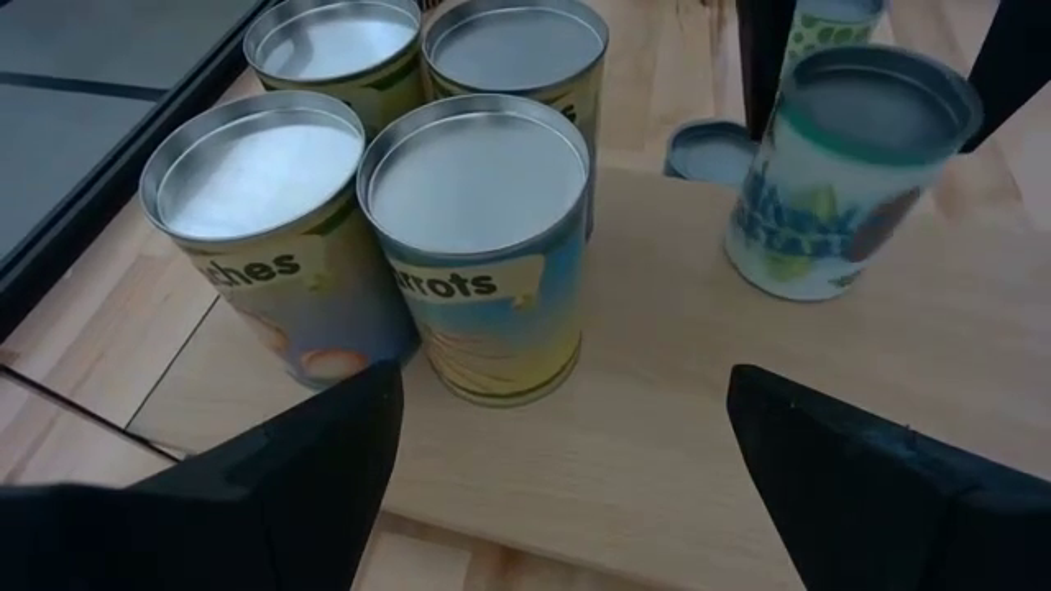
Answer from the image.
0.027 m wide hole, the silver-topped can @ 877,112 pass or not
No
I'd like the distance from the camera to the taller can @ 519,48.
0.195 m
